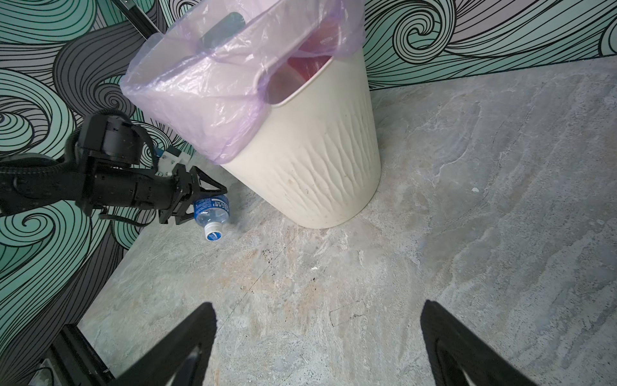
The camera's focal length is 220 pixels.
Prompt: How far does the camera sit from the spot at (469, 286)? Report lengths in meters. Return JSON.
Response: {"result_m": 0.270}

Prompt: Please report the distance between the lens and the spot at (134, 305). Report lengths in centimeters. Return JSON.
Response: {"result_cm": 49.2}

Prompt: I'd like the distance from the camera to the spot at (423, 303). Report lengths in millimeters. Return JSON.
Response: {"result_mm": 280}

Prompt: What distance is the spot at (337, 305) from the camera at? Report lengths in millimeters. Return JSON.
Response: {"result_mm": 321}

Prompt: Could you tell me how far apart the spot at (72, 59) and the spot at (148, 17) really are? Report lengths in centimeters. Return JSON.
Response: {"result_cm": 22.3}

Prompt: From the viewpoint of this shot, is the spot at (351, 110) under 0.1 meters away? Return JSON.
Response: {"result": false}

